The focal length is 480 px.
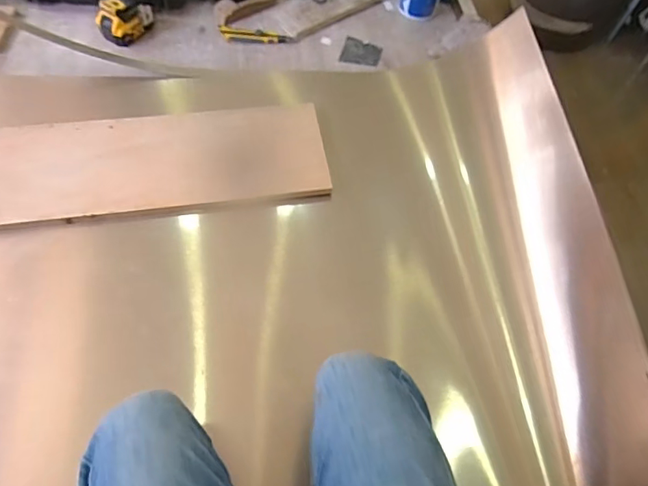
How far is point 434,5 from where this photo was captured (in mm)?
1272

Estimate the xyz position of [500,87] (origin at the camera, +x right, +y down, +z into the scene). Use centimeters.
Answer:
(31.8, -28.1, 87.3)

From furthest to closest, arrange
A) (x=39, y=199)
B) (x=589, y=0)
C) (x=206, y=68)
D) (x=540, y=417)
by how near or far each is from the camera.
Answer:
(x=589, y=0) → (x=206, y=68) → (x=39, y=199) → (x=540, y=417)

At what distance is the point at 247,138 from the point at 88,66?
48.4cm

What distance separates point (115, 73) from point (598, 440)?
1.228 metres

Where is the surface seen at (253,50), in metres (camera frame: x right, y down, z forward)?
(-0.171, -0.466, 1.172)

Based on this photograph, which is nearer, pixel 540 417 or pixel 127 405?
pixel 127 405

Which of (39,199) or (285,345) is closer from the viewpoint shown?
(39,199)

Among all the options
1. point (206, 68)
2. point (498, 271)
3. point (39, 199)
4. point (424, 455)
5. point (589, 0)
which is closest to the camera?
point (424, 455)

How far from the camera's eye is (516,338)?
28.44 inches

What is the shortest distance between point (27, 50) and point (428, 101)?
0.960m

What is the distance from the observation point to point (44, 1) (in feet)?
4.112

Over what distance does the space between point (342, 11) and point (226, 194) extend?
2.021ft

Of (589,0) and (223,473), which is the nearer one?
(223,473)

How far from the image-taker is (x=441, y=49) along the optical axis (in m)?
1.262

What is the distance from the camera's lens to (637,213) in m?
1.475

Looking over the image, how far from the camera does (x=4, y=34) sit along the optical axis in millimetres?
1135

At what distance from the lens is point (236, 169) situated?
3.339ft

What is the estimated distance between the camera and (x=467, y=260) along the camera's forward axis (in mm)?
791

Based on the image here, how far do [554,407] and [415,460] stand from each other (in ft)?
0.932

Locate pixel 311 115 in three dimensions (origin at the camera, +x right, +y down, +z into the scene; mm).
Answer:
(-25, -268, 1022)

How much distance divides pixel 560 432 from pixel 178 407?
518mm

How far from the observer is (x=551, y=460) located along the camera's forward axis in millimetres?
672
